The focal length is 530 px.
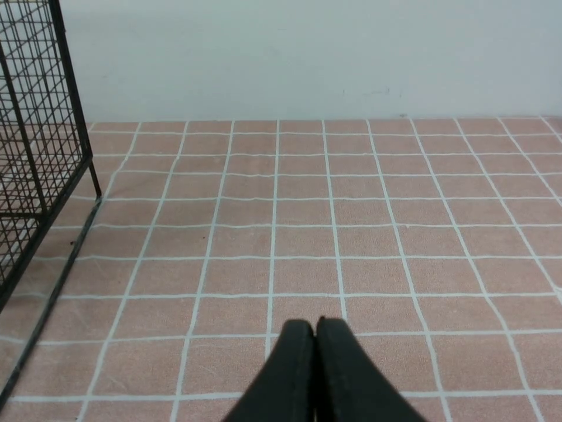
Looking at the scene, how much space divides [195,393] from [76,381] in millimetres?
69

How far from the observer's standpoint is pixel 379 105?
1.921ft

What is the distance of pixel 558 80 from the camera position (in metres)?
0.569

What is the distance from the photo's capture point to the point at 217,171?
0.498 metres

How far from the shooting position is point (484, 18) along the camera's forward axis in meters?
0.530

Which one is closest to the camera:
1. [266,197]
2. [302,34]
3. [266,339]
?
[266,339]

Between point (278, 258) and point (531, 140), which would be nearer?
point (278, 258)

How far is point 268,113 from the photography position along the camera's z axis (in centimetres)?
59.1

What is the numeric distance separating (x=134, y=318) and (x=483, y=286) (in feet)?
0.779

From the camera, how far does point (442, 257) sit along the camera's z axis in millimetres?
394

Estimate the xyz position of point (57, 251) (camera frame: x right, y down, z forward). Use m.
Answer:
(-0.165, 0.030, 0.400)

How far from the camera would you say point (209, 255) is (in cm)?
39.6

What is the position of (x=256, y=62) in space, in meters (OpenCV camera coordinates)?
(-0.025, -0.154, 0.557)

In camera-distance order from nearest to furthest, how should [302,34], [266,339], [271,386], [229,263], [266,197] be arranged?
[271,386]
[266,339]
[229,263]
[266,197]
[302,34]

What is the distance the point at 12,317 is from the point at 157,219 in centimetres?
12.9

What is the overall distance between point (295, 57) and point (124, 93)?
186mm

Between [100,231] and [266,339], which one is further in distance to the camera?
[100,231]

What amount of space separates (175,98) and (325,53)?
168mm

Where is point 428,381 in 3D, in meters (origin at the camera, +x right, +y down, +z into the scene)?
(0.085, 0.098, 0.302)

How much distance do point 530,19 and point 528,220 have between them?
22.6cm

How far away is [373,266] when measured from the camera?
0.385 metres

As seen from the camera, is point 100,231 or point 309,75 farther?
point 309,75

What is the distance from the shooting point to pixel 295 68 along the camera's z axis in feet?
1.838
